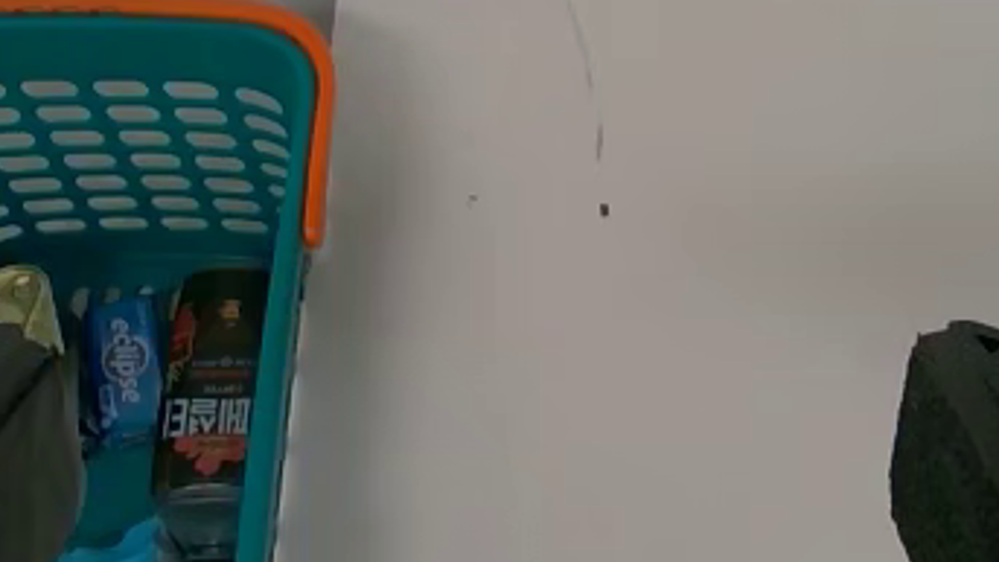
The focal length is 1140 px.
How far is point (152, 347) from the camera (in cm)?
58.8
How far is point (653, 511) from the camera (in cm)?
44.4
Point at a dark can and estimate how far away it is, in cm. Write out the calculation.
Pixel: (199, 470)
Endpoints: (189, 552), (223, 268)
Size in the image = sqrt((223 - 189)^2 + (552 - 268)^2) = 286 px
Real size ≈ 13.7 cm
Depth = focal length * real size / size in the image = 1140 * 13.7 / 286 = 54.6 cm
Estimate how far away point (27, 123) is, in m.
0.55
